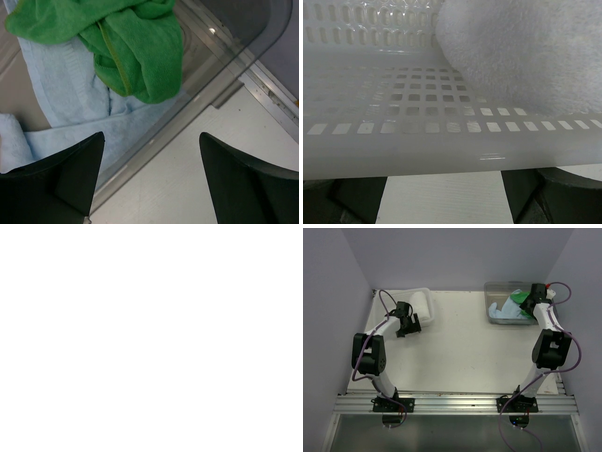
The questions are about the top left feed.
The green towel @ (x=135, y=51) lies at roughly 18.6 cm from the camera.
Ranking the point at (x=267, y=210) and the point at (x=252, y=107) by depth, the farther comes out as the point at (x=252, y=107).
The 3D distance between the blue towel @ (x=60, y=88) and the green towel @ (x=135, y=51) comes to 14.9 cm.
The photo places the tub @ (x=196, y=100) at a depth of 26.8 cm.
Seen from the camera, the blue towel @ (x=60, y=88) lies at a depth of 27.1 cm.
